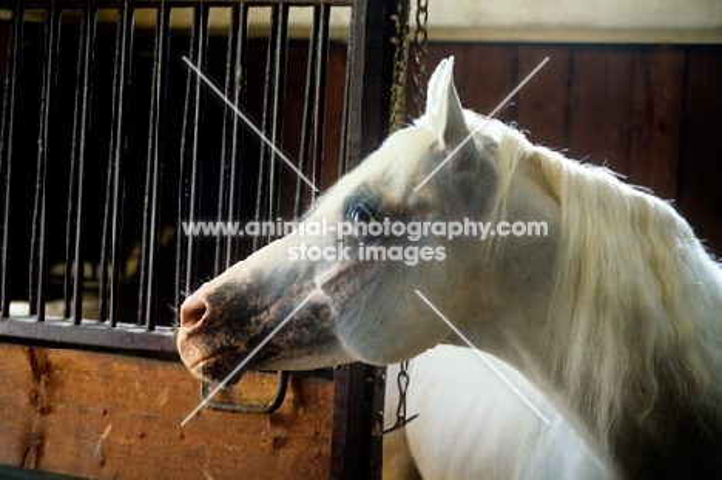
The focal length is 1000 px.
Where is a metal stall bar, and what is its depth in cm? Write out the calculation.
Position in the image: (40, 167)
Edge pixels: (37, 318), (53, 3)
Span in the image = √((53 − 37)² + (318 − 3)²) = 315 px
Physical span ≈ 57.5 cm
Depth = focal length × physical span / span in the image = 1000 × 57.5 / 315 = 182.5 cm
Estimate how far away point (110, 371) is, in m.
1.743
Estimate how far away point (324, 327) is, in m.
1.449
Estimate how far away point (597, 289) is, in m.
1.384
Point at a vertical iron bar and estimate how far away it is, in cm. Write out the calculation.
Position in the image: (153, 170)
Edge pixels: (147, 327), (162, 3)
Span in the image = √((162 − 147)² + (327 − 3)²) = 324 px
Physical span ≈ 56.5 cm
Depth = focal length × physical span / span in the image = 1000 × 56.5 / 324 = 174.4 cm
